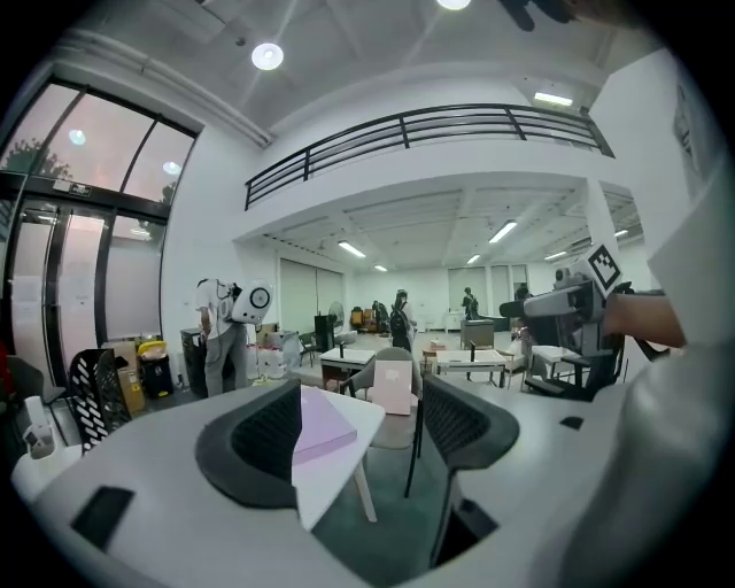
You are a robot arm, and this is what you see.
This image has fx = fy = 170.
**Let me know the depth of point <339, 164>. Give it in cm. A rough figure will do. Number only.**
219

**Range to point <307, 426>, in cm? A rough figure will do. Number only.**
42

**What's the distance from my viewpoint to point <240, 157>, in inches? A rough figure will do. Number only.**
105

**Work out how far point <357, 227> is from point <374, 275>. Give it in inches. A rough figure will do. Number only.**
133

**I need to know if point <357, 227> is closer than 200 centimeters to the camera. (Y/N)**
N.

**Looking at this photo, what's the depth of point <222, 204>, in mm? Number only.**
2505

